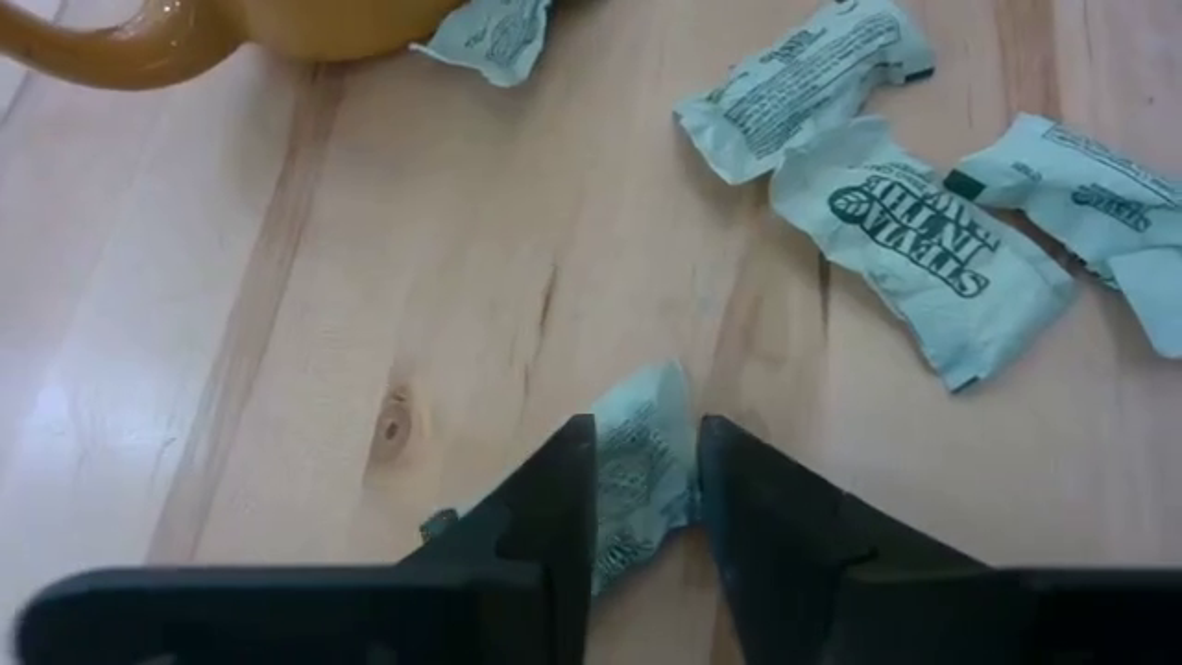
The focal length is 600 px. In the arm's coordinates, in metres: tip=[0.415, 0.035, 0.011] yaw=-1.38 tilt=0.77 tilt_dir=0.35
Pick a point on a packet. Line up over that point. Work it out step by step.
Packet: pixel (966, 279)
Spot straight below the gripper: (651, 441)
Error right in the picture: about 0.058 m
Error up in the picture: about 0.025 m
Picture right, in the arm's axes = (cos(yaw), sin(yaw)) = (cos(-1.38), sin(-1.38)) = (0.190, -0.982)
Picture up, in the arm's axes = (-sin(yaw), cos(yaw)) = (0.982, 0.190)
Move = error right * picture right + error up * picture up = 0.058 * (0.190, -0.982) + 0.025 * (0.982, 0.190) = (0.036, -0.052) m
Target = tip + move = (0.415, 0.035) + (0.036, -0.052) = (0.451, -0.017) m
Distance to move = sqrt(0.036^2 + (-0.052)^2) = 0.063 m
Lined up before moving (within 0.02 m)? 0.063 >= 0.02, so no
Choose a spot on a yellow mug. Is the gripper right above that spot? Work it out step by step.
Yellow mug: pixel (178, 37)
Spot straight below the gripper: (651, 441)
Error right in the picture: about -0.104 m
Error up in the picture: about 0.091 m
Picture right, in the arm's axes = (cos(yaw), sin(yaw)) = (cos(-1.38), sin(-1.38)) = (0.190, -0.982)
Picture up, in the arm's axes = (-sin(yaw), cos(yaw)) = (0.982, 0.190)
Move = error right * picture right + error up * picture up = -0.104 * (0.190, -0.982) + 0.091 * (0.982, 0.190) = (0.070, 0.119) m
Target = tip + move = (0.415, 0.035) + (0.070, 0.119) = (0.485, 0.154) m
Distance to move = sqrt(0.070^2 + 0.119^2) = 0.138 m
Lined up (within 0.02 m)? 0.138 >= 0.02, so no
